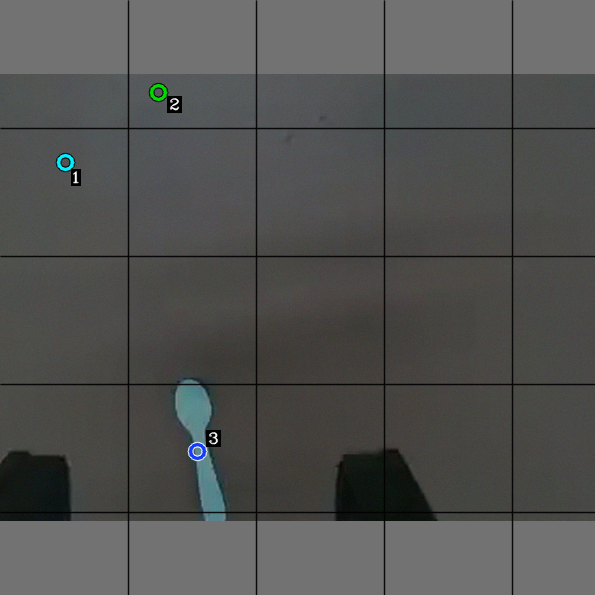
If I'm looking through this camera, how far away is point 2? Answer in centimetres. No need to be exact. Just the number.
53

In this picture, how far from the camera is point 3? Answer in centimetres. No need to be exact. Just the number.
60

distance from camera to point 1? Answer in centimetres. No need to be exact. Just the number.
53

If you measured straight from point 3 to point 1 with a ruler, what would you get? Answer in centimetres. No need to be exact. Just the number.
30

